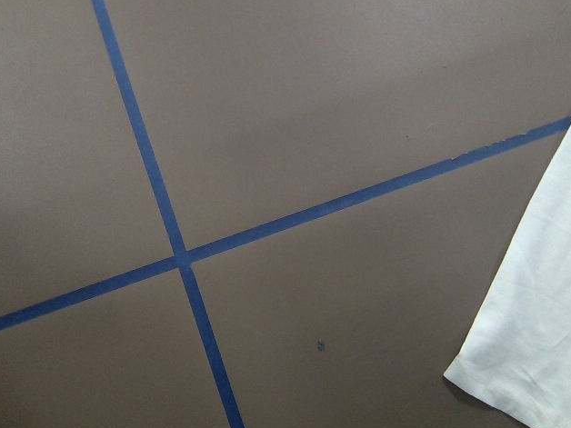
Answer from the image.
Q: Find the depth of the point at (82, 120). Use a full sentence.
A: From the lens, the point at (82, 120) is about 340mm away.
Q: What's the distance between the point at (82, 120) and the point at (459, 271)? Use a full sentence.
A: From the point at (82, 120) to the point at (459, 271) it is 325mm.
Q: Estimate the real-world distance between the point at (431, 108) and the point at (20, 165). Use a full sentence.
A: Measured point to point, the point at (431, 108) and the point at (20, 165) are 335mm apart.
